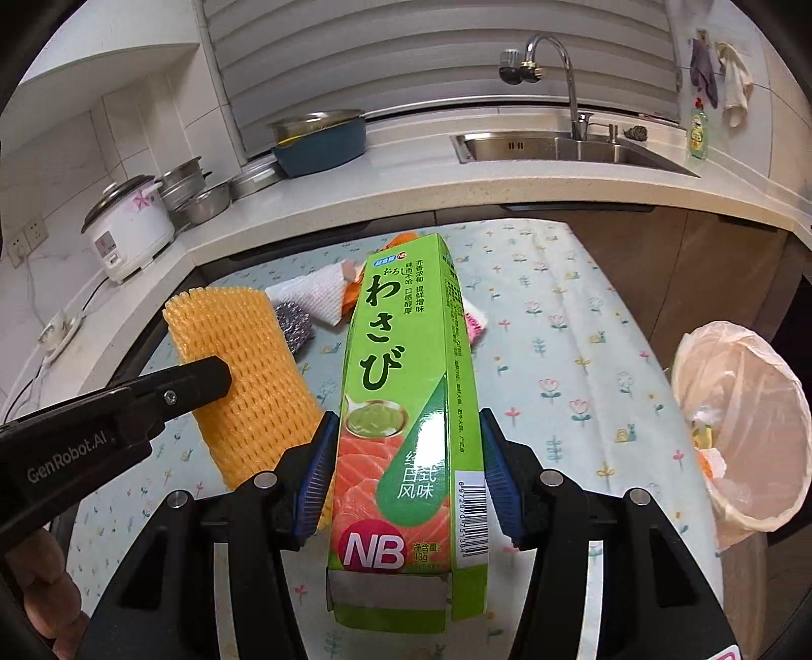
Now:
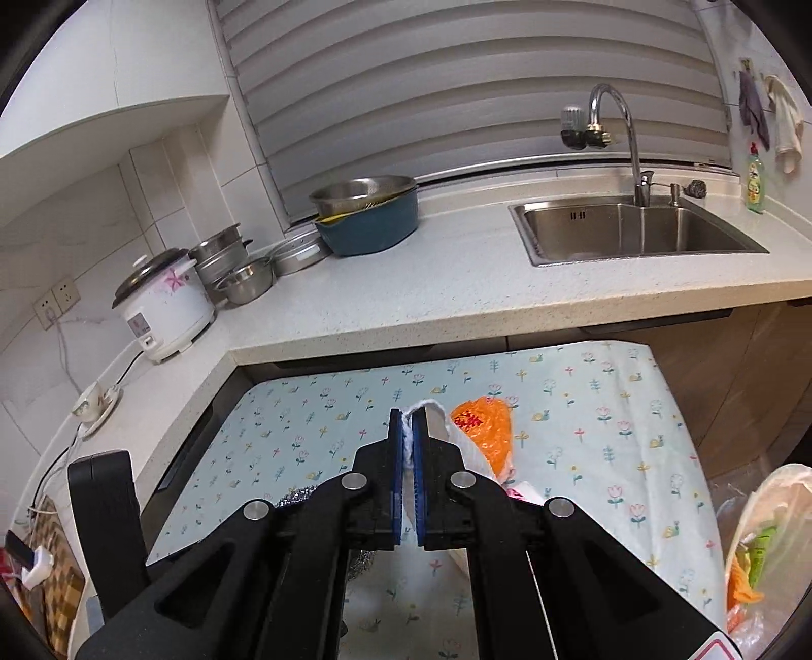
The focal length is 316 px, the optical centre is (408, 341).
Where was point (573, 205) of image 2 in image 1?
[512, 136]
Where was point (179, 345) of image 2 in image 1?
[141, 261]
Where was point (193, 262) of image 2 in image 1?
[159, 184]
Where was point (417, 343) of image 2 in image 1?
[355, 219]
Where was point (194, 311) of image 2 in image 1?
[156, 229]
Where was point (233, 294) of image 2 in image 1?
[193, 213]
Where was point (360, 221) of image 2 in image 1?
[312, 142]
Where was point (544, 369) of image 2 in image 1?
[466, 233]
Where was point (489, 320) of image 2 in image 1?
[417, 195]
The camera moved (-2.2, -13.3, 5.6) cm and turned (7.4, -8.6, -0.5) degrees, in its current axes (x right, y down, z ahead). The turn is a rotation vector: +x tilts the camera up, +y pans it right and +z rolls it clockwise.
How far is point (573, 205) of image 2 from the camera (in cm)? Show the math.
In image 1: (512, 136)
Lens distortion: too large to triangulate
Depth by eye ≈ 69.8 cm
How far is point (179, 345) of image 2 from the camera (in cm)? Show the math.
In image 1: (141, 261)
Lens distortion: too large to triangulate
Depth by eye ≈ 60.9 cm
